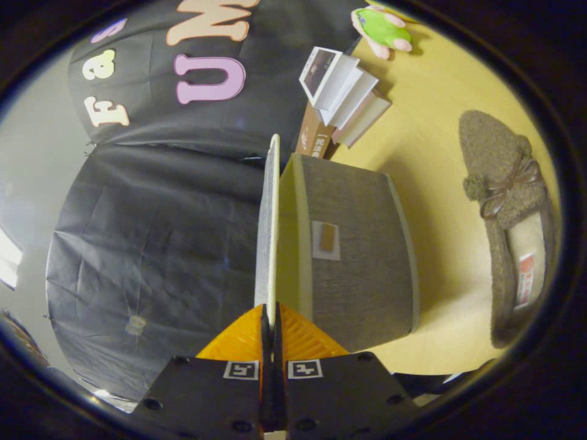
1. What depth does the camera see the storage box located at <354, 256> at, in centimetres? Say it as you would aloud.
Nineteen centimetres
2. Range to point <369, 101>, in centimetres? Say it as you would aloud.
Twenty-eight centimetres
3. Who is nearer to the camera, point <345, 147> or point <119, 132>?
Point <345, 147>
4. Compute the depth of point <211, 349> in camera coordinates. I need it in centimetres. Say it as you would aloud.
Seven centimetres
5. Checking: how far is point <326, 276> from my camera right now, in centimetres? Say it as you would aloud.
Seventeen centimetres
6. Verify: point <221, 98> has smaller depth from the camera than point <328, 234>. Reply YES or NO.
NO
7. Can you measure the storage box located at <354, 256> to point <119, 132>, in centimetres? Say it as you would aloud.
One hundred thirty-seven centimetres
